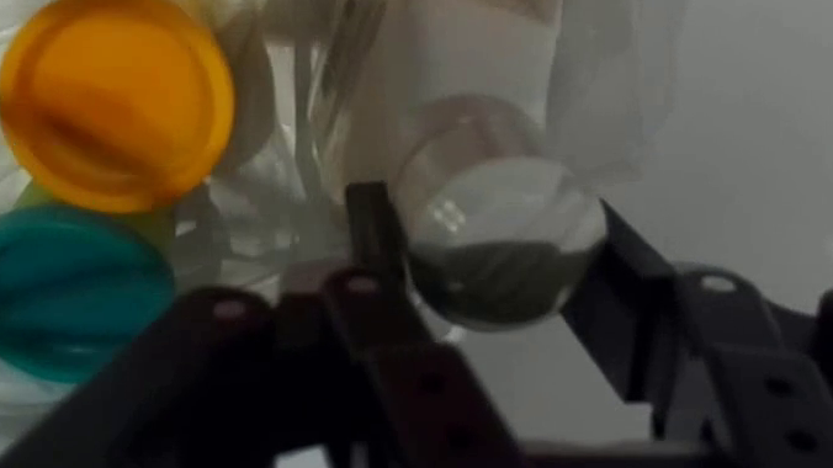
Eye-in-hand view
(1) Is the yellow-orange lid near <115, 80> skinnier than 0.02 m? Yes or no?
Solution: No
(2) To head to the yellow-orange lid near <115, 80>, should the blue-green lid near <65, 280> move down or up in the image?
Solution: up
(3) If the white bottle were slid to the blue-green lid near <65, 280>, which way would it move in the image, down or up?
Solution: down
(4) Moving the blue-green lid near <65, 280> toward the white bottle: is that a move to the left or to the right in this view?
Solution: right
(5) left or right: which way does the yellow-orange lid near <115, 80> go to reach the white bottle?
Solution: right
